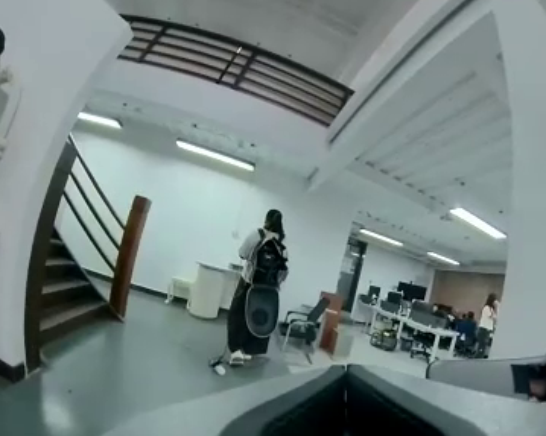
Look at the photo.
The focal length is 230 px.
### depth from camera for point (218, 205)
390 cm

### Point (346, 195) and point (358, 245): distance?
210 cm

### Looking at this photo, what's the depth of point (324, 277)?
395 cm

### Find the distance between point (358, 245) and the camera.
571 cm

### If I'm looking through this camera, how far away is point (346, 195)?
418 cm

### Determine the distance from point (218, 205) to point (175, 316).
180 cm

### How far is point (209, 119) from me, looking through this camera?
280 cm

### Point (209, 119) to point (457, 284), how far?
680 cm

